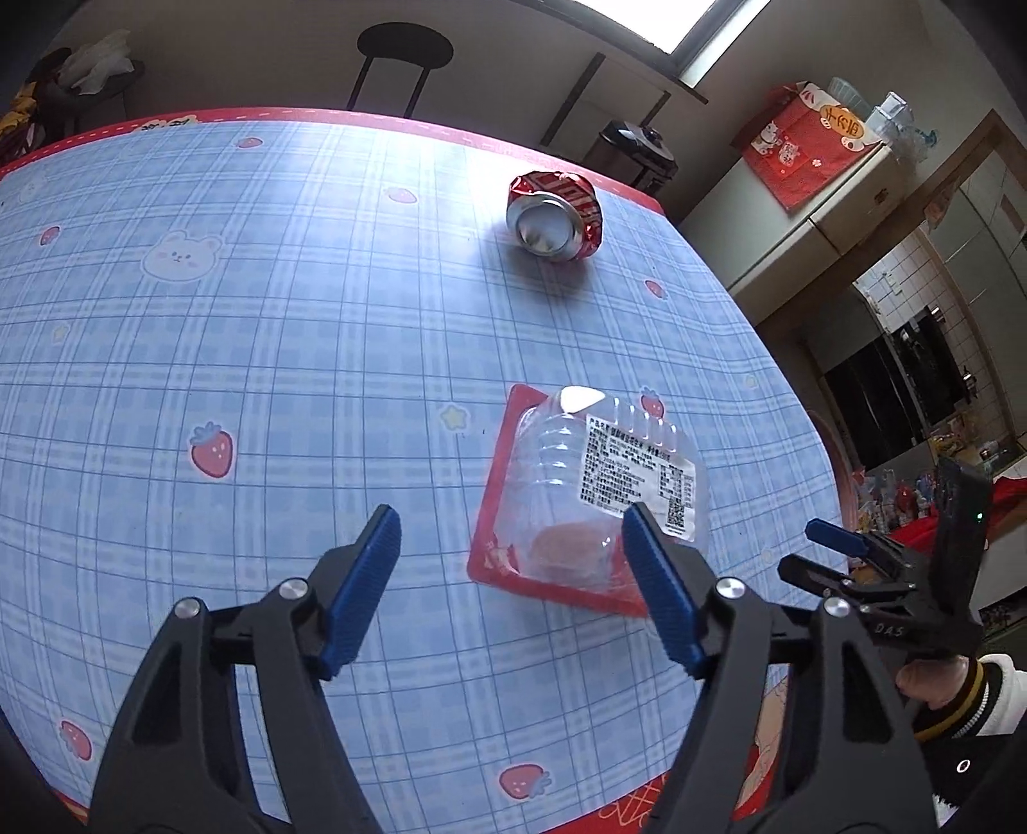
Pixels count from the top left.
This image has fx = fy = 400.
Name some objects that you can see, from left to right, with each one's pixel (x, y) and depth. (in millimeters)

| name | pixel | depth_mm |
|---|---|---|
| crushed red can | [553, 215] | 285 |
| clear plastic container | [581, 457] | 186 |
| black rice cooker | [637, 156] | 955 |

